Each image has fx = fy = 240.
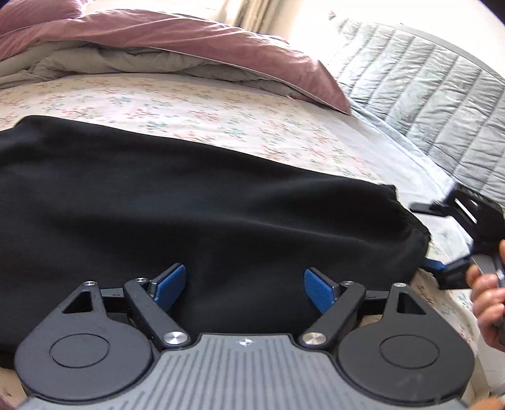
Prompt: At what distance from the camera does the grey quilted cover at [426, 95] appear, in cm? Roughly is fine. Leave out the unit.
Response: 68

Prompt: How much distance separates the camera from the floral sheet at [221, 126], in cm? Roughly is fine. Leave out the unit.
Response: 39

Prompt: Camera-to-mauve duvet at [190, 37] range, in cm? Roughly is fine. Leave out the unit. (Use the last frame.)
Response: 50

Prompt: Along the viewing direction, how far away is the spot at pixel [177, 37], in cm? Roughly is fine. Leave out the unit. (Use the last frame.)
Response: 48

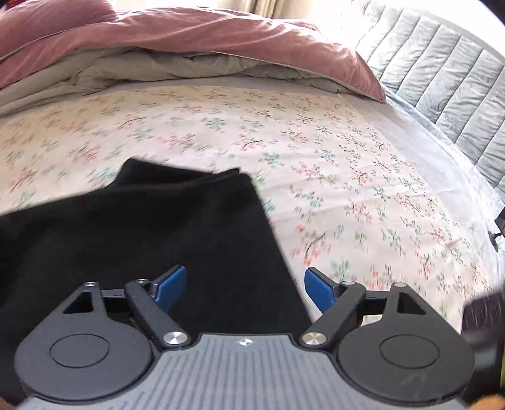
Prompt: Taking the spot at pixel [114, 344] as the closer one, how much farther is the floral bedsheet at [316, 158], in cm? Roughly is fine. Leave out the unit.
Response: 33

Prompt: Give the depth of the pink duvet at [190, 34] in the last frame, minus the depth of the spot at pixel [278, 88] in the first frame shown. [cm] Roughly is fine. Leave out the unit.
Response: -25

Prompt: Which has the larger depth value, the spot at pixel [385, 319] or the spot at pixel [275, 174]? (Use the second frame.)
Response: spot at pixel [275, 174]

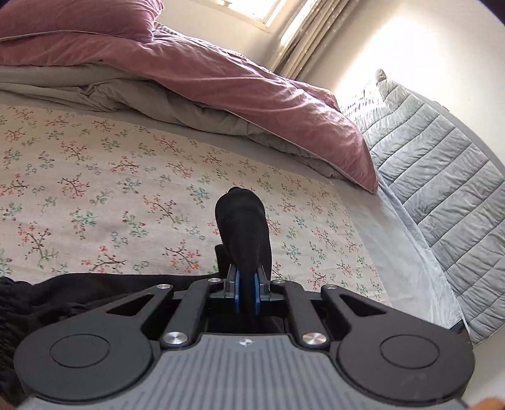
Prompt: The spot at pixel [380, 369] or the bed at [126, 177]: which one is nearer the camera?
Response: spot at pixel [380, 369]

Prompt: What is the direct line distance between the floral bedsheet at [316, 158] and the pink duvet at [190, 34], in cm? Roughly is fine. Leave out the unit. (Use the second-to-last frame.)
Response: 44

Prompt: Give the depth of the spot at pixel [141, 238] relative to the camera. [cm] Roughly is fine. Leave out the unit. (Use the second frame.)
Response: 20

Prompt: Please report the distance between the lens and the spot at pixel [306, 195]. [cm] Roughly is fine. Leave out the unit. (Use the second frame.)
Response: 31

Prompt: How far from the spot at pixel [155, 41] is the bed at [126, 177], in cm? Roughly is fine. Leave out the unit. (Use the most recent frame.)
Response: 41

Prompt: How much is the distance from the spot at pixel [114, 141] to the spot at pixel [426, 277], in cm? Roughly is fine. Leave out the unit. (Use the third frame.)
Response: 113

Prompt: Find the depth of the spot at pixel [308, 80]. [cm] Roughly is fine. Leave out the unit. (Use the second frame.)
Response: 66

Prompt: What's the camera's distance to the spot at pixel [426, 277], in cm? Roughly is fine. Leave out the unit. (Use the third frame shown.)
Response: 72

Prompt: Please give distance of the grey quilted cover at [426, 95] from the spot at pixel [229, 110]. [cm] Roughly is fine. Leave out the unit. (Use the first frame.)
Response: 90

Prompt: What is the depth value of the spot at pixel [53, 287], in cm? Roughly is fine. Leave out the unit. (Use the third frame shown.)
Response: 17

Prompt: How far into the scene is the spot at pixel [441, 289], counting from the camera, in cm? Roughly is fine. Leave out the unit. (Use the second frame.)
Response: 25

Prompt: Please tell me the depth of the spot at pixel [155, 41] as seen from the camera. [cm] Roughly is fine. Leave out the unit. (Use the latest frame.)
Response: 46

